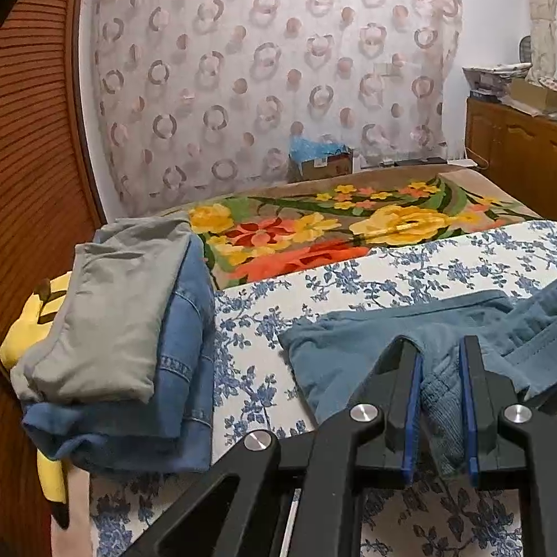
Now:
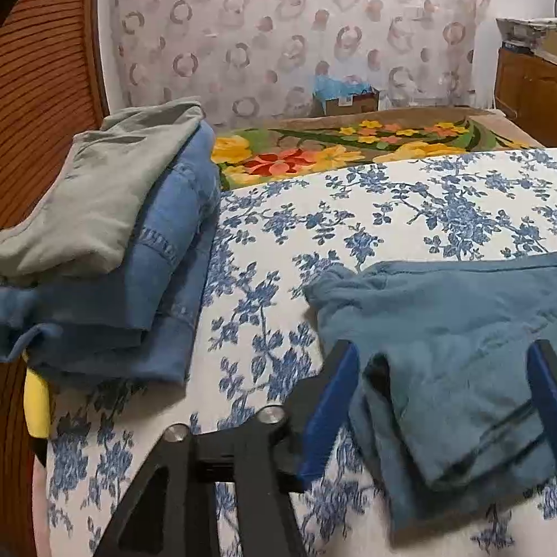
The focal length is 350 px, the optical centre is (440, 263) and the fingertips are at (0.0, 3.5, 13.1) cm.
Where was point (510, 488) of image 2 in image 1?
[467, 542]
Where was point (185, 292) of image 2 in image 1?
[200, 398]
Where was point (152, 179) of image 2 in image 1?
[162, 310]
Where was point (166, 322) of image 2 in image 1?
[190, 426]
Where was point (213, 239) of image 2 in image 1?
[213, 343]
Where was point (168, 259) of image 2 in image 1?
[186, 378]
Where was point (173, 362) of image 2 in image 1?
[201, 458]
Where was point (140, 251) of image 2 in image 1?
[164, 375]
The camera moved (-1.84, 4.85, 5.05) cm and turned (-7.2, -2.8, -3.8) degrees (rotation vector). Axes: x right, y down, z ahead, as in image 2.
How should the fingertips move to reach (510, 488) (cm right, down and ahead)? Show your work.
Same point in image 1: (467, 542)
Lens distortion: too large to triangulate
Depth ≈ 13.7 cm
Right of the camera ≈ 3.3 cm
Down from the camera ≈ 10.5 cm
Offset = (right, down, depth) - fingertips = (3.3, 10.5, 13.7) - (0.0, 3.5, 13.1) = (3.3, 7.0, 0.6) cm
Between the fingers? no
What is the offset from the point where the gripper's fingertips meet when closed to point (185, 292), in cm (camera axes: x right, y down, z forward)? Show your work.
Same point in image 1: (200, 398)
Lens distortion: too large to triangulate
Depth ≈ 18.8 cm
Right of the camera ≈ -17.1 cm
Down from the camera ≈ 1.9 cm
Offset = (right, down, depth) - fingertips = (-17.1, 1.9, 18.8) - (0.0, 3.5, 13.1) = (-17.1, -1.6, 5.7) cm
Between the fingers? no
